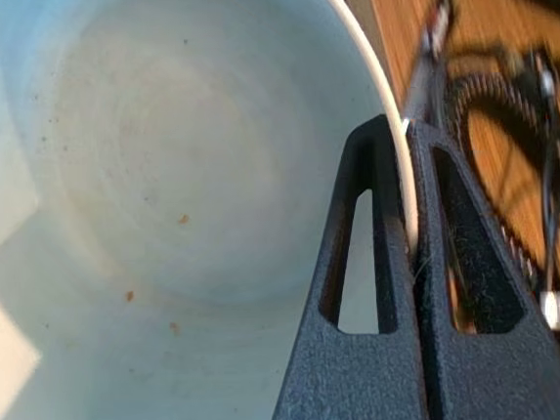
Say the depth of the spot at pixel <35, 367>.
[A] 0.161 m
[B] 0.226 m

[A]

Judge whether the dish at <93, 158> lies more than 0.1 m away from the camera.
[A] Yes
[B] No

[A]

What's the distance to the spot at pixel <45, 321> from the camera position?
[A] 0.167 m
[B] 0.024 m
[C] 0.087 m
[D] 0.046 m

[A]

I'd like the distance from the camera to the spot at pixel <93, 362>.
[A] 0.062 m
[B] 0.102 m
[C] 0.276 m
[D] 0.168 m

[D]

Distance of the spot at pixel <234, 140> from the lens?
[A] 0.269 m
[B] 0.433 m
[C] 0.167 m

[C]

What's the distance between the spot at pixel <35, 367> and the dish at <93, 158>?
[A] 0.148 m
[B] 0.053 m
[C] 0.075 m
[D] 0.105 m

[B]

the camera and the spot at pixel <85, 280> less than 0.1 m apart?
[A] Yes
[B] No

[B]

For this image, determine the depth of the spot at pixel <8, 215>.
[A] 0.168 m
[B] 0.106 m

[A]

